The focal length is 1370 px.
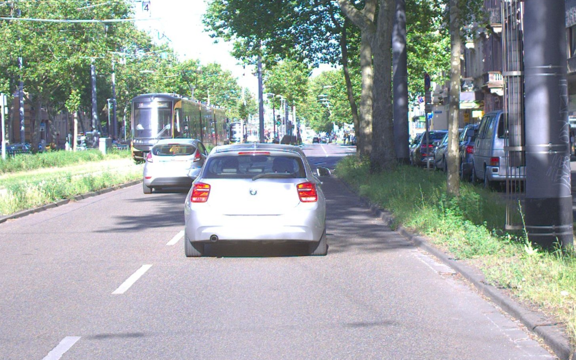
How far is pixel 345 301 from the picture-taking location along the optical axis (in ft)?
41.4

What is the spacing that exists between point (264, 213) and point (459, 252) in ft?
7.95

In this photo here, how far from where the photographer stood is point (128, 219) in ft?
82.1

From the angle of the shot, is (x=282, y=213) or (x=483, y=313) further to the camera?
(x=282, y=213)

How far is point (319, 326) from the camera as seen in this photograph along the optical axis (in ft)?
36.2

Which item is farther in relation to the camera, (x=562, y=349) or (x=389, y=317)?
(x=389, y=317)

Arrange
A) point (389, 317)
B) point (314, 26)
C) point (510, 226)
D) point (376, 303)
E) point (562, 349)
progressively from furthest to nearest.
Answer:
point (314, 26) > point (510, 226) > point (376, 303) > point (389, 317) > point (562, 349)

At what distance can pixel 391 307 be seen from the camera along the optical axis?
39.7ft

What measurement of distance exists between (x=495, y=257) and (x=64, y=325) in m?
6.16

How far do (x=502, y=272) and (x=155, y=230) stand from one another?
29.2 feet

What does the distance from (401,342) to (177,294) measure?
359 centimetres

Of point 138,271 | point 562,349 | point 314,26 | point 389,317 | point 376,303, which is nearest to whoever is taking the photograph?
point 562,349

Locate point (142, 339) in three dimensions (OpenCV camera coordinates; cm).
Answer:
(-111, 121, 1045)

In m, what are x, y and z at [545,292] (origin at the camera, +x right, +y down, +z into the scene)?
(2.25, 0.98, 11.97)

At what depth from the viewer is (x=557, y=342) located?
958cm

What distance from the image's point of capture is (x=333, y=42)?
69.1 metres

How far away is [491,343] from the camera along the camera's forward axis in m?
10.0

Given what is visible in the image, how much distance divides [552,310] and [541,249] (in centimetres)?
430

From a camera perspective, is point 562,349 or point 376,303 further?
point 376,303

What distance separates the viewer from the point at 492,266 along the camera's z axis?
14.7 m

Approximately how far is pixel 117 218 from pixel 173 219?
41.4 inches

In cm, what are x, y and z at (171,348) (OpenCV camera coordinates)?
(-85, 123, 1002)

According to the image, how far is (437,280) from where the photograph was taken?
1408 centimetres
